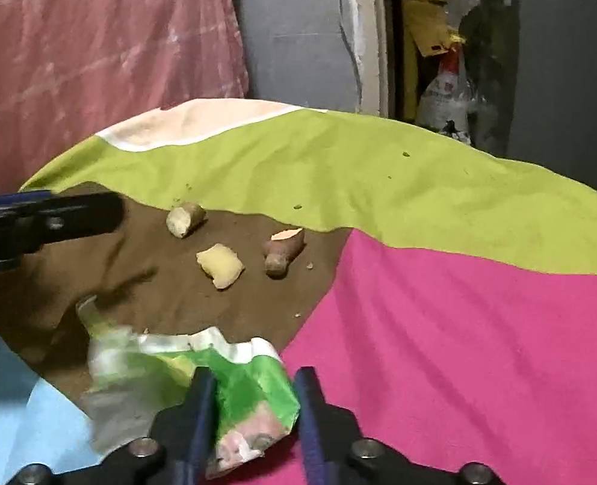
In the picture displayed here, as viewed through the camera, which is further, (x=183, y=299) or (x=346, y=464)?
(x=183, y=299)

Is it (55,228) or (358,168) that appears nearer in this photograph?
(55,228)

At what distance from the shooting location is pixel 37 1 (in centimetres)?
24.1

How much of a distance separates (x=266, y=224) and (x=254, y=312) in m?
0.068

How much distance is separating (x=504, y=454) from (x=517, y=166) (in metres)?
0.221

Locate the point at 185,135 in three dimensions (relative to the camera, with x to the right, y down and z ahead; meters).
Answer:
(-0.100, -0.099, 0.317)

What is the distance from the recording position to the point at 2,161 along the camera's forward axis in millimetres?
264

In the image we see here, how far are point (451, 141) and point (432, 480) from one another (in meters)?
0.284

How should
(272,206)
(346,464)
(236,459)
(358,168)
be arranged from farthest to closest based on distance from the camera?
(358,168), (272,206), (236,459), (346,464)

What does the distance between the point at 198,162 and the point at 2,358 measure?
209 mm

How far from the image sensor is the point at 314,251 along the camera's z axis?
0.190m

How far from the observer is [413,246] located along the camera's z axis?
0.607 feet

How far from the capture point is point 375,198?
22.5cm

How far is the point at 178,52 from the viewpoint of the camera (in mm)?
457

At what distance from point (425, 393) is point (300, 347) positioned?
5.1 cm

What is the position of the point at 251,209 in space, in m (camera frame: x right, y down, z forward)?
(-0.029, -0.021, 0.228)

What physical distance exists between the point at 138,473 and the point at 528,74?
1.105 metres

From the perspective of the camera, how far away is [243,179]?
0.259 metres

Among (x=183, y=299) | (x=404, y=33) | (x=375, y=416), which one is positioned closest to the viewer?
(x=375, y=416)

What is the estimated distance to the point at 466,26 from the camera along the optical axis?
126.3 centimetres

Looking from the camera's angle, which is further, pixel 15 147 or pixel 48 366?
pixel 15 147

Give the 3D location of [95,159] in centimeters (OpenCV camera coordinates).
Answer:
(-18.1, -8.1, 29.5)

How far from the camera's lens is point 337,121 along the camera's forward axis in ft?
1.102
